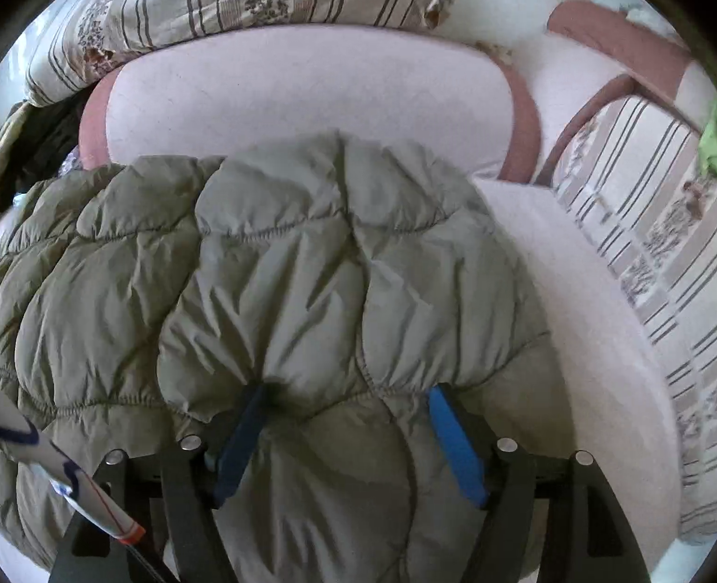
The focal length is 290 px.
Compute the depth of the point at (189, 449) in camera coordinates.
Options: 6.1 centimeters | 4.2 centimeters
6.1 centimeters
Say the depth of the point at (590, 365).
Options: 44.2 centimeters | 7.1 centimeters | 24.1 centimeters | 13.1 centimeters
24.1 centimeters
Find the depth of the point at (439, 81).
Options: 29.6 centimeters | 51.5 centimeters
29.6 centimeters
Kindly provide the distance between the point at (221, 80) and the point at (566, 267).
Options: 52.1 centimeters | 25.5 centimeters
52.1 centimeters
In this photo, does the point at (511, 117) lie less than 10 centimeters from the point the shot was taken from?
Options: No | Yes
No
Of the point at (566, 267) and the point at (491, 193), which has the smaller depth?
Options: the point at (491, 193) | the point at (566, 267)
the point at (566, 267)
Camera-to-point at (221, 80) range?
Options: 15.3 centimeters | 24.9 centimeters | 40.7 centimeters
24.9 centimeters
